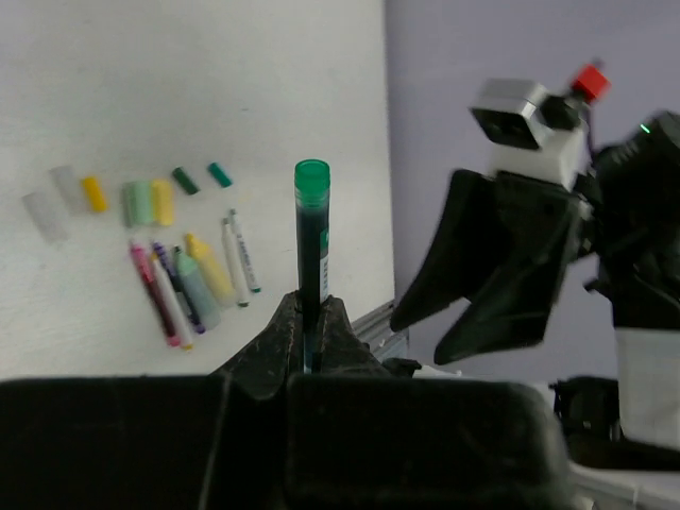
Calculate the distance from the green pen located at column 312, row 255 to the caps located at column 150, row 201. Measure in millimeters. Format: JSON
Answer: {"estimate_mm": 324}
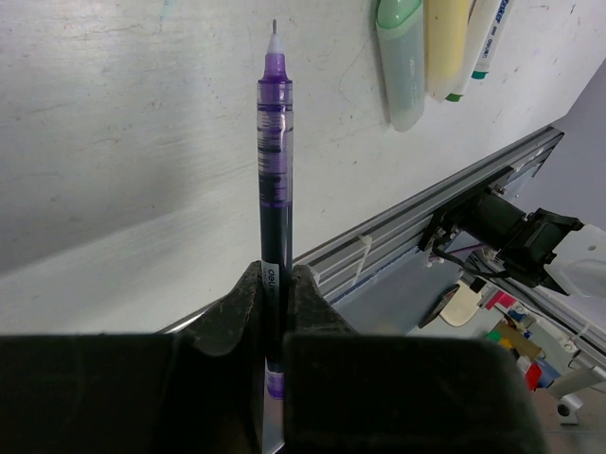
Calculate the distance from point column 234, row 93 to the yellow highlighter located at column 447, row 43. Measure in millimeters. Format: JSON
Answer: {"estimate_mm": 130}
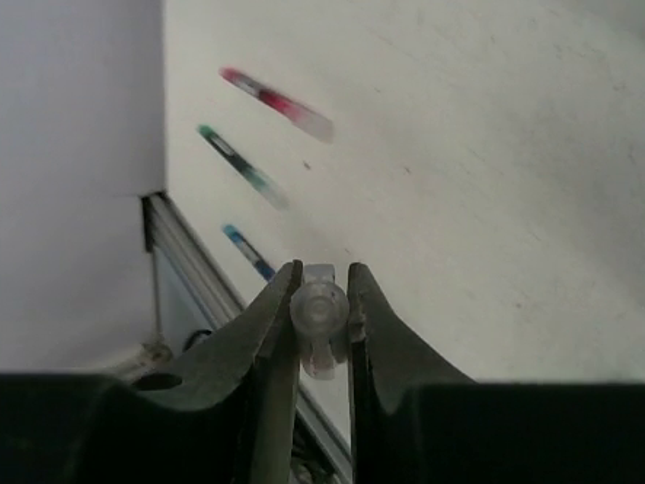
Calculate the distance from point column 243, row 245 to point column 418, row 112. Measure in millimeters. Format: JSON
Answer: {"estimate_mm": 273}
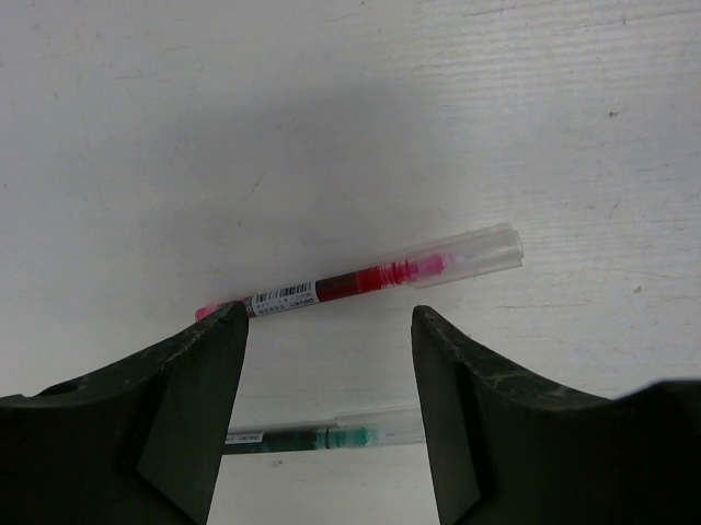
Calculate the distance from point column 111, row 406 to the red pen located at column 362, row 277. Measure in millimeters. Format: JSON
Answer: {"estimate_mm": 123}
